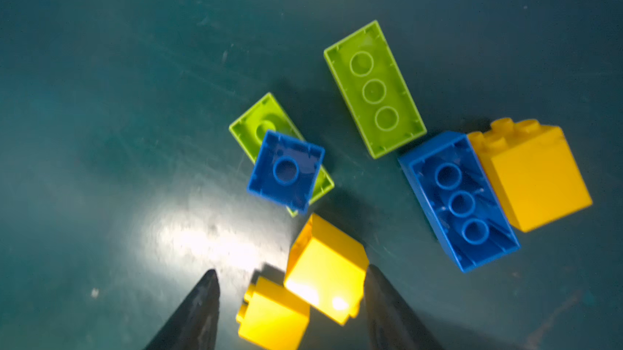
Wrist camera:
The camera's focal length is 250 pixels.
Operator: Would shifting the lime-green lego at [361, 61] a little to the left in the picture bring it closer to the yellow lego at [524, 155] there?
Robot: no
Operator: After rotating the image 360 degrees, does the lime-green lego at [361, 61] appear to the left of the yellow lego at [524, 155]?
Robot: yes
